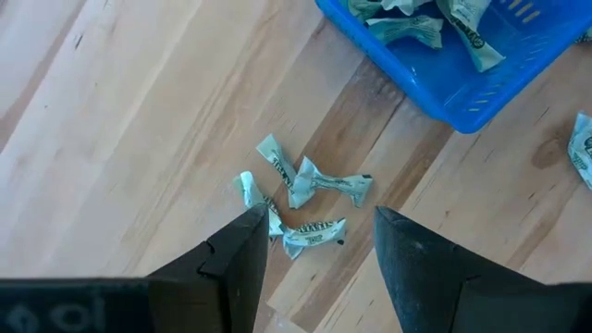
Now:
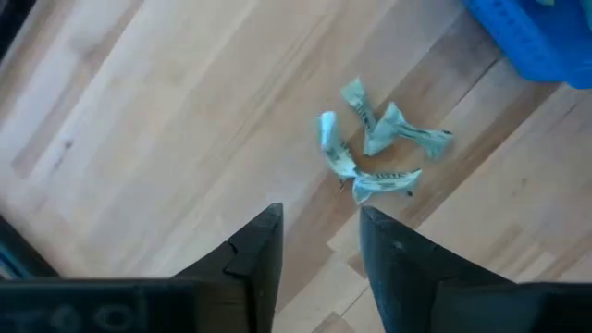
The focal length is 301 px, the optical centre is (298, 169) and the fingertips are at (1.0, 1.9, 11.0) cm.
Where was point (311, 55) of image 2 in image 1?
[224, 113]
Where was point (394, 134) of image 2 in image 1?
[313, 187]
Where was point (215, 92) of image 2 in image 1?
[132, 161]
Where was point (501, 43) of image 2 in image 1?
[400, 86]
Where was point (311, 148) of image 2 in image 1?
[235, 209]
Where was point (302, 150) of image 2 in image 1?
[227, 212]
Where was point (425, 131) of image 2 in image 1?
[344, 180]
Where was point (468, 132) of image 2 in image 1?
[387, 173]
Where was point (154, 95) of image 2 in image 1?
[67, 171]
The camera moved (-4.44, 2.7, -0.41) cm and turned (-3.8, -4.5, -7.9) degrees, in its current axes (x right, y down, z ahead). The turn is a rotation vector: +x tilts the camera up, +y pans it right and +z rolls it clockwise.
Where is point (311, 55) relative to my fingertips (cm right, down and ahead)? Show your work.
In image 1: (224, 113)
Lens distortion: small
Corrected for the turn = (224, 113) rotated by (3.8, 4.5, 7.9) degrees = (257, 85)
Parallax in x = 257 − 311 = -54 px
Pixels from centre = 257 − 298 = -41 px
Depth = (focal length × move right − pixels from centre × move ahead) / parallax = (301 × (-4.44) − (-41) × (-0.41)) / (-54) = (-1336.44 − 16.81) / (-54) = -1353.25 / (-54) = 25.1 cm
Right of the camera = (x − centre x) × depth / focal length = (311 − 298) × 25.1 / 301 = 1.1 cm
Down from the camera = (y − centre y) × depth / focal length = (55 − 169) × 25.1 / 301 = -9.5 cm
Offset = (right, down, depth) − fingertips = (1.1, -9.5, 25.1) − (1.0, 1.9, 11.0) = (0.1, -11.4, 14.1) cm
Would closing now pinch that exact spot? no
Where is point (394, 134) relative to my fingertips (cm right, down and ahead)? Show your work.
In image 1: (313, 187)
Lens distortion: small
Corrected for the turn = (313, 187) rotated by (3.8, 4.5, 7.9) degrees = (335, 171)
Parallax in x = 335 − 394 = -59 px
Pixels from centre = 335 − 298 = 37 px
Depth = (focal length × move right − pixels from centre × move ahead) / parallax = (301 × (-4.44) − 37 × (-0.41)) / (-59) = (-1336.44 − (-15.17)) / (-59) = -1321.27 / (-59) = 22.4 cm
Right of the camera = (x − centre x) × depth / focal length = (394 − 298) × 22.4 / 301 = 7.1 cm
Down from the camera = (y − centre y) × depth / focal length = (134 − 169) × 22.4 / 301 = -2.6 cm
Offset = (right, down, depth) − fingertips = (7.1, -2.6, 22.4) − (1.0, 1.9, 11.0) = (6.1, -4.5, 11.4) cm
Would closing now pinch that exact spot? no
